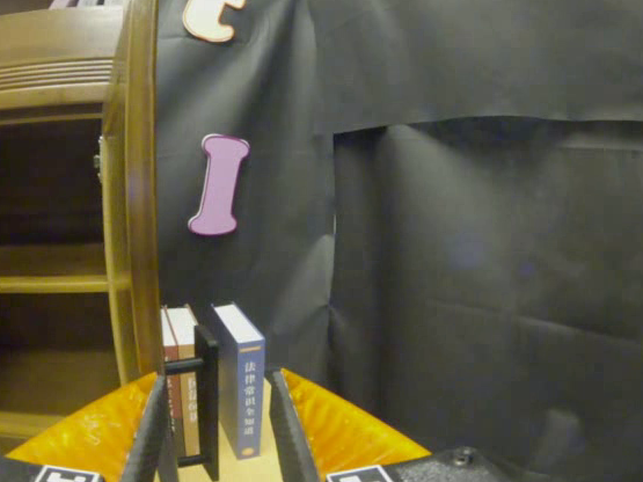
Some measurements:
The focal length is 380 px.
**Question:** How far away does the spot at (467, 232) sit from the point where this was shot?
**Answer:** 73.6 cm.

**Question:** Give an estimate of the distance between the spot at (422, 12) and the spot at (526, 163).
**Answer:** 46.8 cm.

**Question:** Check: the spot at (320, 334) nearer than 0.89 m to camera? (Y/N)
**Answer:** N.

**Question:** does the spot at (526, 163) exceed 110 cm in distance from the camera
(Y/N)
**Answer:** N.

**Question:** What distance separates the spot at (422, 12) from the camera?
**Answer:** 71.3 cm.

